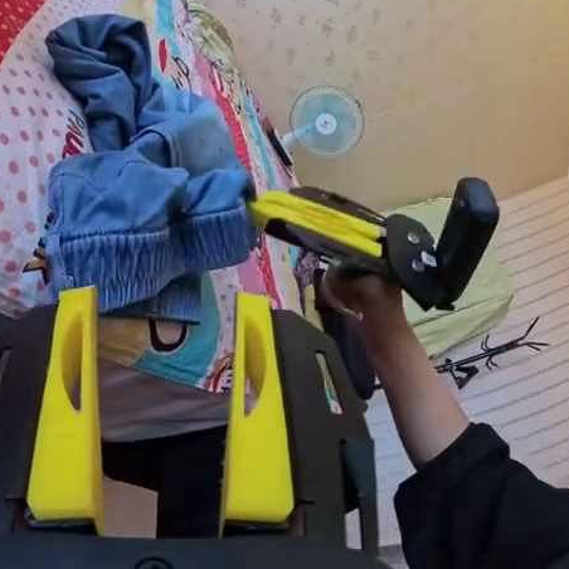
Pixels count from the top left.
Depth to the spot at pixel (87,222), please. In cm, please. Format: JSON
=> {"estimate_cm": 20.0}
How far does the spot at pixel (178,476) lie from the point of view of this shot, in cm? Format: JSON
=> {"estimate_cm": 46.7}
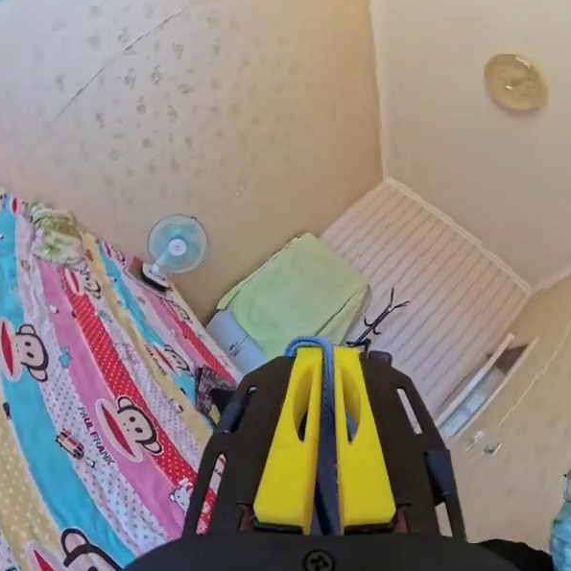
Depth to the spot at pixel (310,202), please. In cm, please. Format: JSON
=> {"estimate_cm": 240.3}
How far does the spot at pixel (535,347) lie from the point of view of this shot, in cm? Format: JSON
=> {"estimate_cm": 128.5}
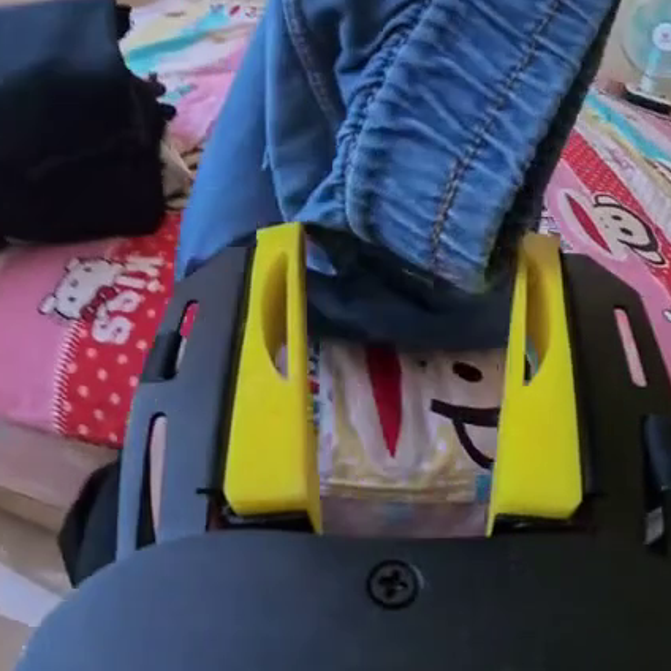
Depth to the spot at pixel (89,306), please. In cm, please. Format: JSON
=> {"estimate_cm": 35.2}
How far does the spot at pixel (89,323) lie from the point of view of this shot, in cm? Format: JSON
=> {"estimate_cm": 34.2}
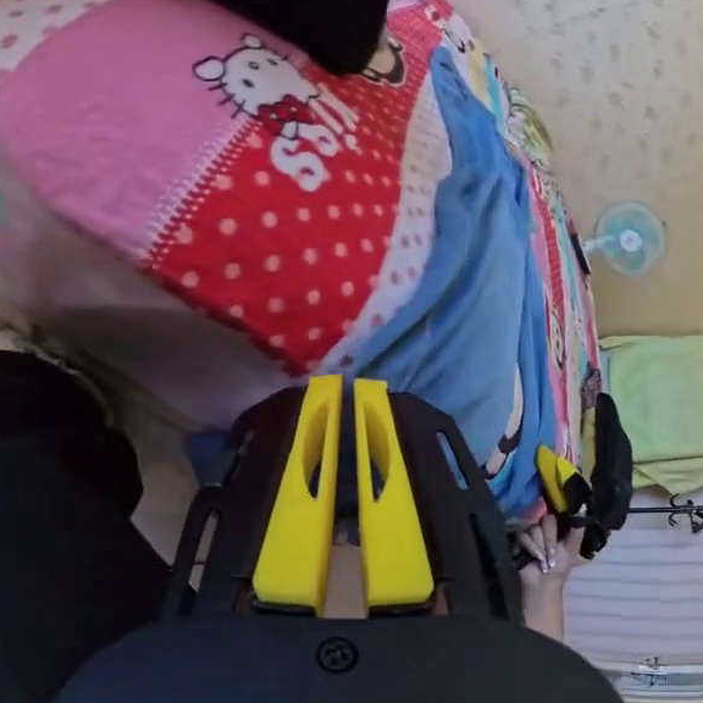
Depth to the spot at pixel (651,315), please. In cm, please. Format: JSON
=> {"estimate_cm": 169.5}
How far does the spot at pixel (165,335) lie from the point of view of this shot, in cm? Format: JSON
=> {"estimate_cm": 20.9}
